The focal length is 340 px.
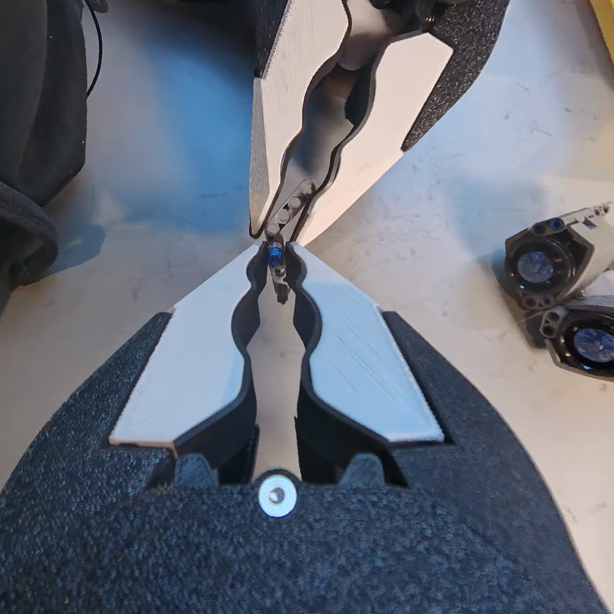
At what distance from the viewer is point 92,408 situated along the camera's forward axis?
6.7cm

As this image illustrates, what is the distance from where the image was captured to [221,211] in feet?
0.62

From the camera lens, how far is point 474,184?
22.1 cm

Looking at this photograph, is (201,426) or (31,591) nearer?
(31,591)

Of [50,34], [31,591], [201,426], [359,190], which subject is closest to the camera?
[31,591]

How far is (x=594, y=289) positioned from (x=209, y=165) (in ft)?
0.76

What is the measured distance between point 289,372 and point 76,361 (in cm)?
10.5

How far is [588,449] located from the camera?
187 mm

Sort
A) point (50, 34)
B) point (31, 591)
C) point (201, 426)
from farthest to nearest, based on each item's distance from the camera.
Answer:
1. point (50, 34)
2. point (201, 426)
3. point (31, 591)

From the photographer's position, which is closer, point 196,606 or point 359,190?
point 196,606

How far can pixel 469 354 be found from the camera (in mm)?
191

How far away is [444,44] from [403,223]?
0.09m

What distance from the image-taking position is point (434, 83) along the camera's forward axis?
131mm

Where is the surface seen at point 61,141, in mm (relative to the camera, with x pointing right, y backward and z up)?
(-136, -168, 92)

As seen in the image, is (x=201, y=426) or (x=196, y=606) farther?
(x=201, y=426)

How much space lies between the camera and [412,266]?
200mm

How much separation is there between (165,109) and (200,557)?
0.784 ft

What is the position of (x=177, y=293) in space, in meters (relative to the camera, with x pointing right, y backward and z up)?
(-0.070, -0.175, 0.008)

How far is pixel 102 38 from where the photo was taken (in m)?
0.21

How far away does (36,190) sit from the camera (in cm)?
15.5

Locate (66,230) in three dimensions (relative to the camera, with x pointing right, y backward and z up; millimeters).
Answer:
(-134, -174, 43)

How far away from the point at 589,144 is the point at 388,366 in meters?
0.28
